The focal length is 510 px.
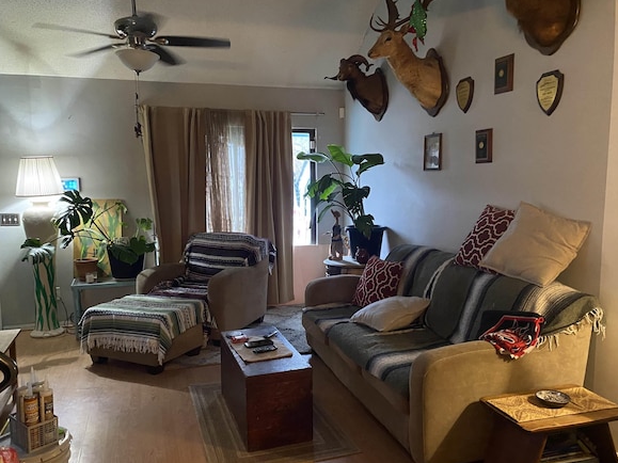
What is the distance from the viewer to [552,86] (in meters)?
2.58

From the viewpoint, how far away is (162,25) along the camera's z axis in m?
3.99

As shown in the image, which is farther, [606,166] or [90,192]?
[90,192]

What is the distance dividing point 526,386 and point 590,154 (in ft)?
3.67

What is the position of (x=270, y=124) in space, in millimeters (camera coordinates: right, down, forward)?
(-373, -1043, 4977)

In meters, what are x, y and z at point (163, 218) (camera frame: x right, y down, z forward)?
(-1.37, -0.13, 4.83)

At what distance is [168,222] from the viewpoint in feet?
15.9

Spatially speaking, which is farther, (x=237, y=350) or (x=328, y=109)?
(x=328, y=109)

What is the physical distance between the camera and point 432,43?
11.9 ft

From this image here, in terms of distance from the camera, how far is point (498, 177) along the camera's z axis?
3.02m

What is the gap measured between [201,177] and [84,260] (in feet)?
4.13

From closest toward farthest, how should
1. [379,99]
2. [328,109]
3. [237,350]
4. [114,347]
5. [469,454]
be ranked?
[469,454], [237,350], [114,347], [379,99], [328,109]

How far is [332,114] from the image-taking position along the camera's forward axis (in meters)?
5.30

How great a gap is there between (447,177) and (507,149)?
24.8 inches

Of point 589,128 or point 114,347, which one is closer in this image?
point 589,128

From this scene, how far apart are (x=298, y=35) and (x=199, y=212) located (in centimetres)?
185

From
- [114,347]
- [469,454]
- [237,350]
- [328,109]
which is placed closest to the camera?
[469,454]

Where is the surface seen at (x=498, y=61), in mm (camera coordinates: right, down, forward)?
(1103, -988, 2956)

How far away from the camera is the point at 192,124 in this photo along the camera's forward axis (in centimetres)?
475

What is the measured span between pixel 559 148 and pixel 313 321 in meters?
1.84

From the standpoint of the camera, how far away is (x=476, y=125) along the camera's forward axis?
3.21 m

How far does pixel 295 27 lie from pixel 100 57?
5.43ft

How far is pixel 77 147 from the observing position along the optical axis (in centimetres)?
460
